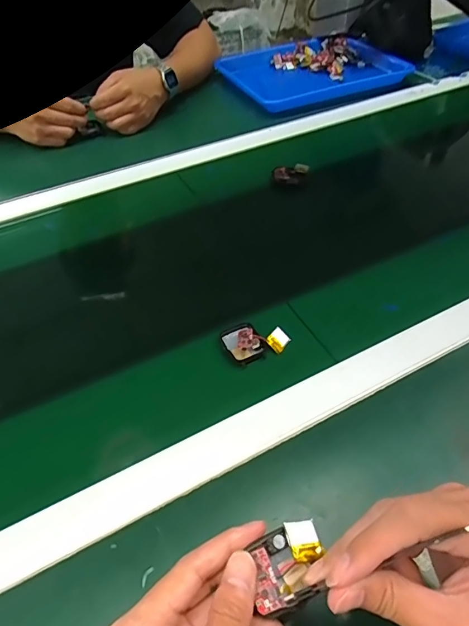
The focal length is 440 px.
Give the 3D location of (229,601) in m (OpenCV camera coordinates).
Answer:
(-0.003, 0.148, 0.225)

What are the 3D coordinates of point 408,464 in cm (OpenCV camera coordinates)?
(14.1, 12.3, 35.5)

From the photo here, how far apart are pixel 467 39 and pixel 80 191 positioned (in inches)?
31.67

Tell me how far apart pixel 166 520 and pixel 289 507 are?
0.306 feet

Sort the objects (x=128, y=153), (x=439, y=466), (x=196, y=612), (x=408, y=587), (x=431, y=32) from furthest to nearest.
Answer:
(x=431, y=32), (x=128, y=153), (x=439, y=466), (x=196, y=612), (x=408, y=587)

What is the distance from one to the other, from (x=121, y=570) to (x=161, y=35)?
0.942 meters

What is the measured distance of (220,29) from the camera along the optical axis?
1.975m

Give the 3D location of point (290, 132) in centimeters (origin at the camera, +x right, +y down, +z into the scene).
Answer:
(11.2, -36.4, 88.4)

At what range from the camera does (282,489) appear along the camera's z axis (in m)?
0.339

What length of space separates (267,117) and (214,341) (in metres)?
0.543

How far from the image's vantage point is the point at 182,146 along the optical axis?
792 mm

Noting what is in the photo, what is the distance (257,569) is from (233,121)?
74.6 centimetres

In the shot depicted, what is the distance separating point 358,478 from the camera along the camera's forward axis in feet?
1.128

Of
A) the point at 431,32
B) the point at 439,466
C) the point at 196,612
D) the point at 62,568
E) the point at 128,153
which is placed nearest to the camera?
the point at 196,612

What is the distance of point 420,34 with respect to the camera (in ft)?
2.994

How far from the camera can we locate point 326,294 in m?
0.667

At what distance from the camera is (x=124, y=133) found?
0.729 m

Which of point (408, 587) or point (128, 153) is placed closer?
point (408, 587)

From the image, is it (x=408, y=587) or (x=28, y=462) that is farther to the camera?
(x=28, y=462)

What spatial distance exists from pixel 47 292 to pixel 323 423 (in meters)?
0.725

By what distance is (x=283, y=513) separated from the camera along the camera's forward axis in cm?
32.9

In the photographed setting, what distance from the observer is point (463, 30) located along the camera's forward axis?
85.6 centimetres
